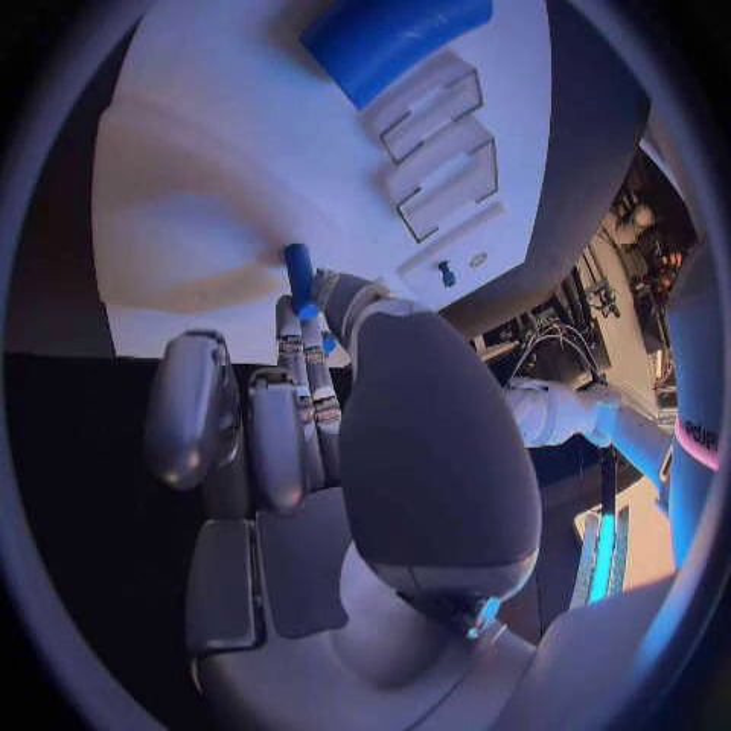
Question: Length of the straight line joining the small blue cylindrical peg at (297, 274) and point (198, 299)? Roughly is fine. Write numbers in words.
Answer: three inches

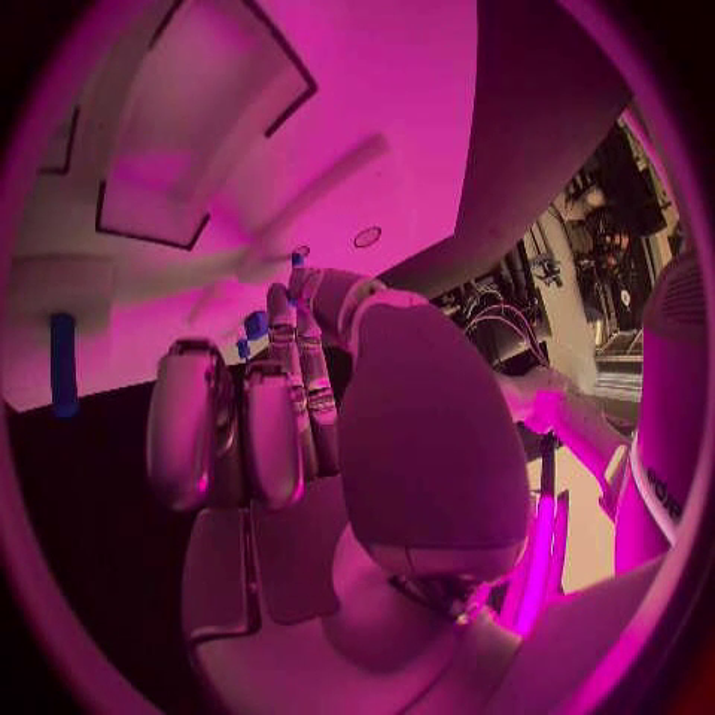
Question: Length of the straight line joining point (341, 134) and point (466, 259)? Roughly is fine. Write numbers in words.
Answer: fourteen inches

